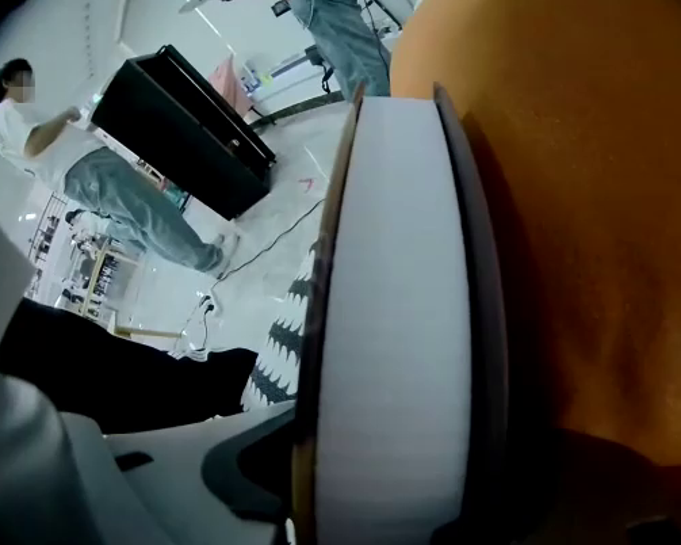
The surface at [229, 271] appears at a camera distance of 100.1 cm.
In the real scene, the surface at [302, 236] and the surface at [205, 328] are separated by 68.6 cm, point to point.
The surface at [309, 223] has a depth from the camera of 86.4 cm.
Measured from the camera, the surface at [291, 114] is 152.1 cm away.
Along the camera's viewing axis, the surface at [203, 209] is 148.9 cm out.
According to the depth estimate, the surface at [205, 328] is 94.3 cm from the camera.
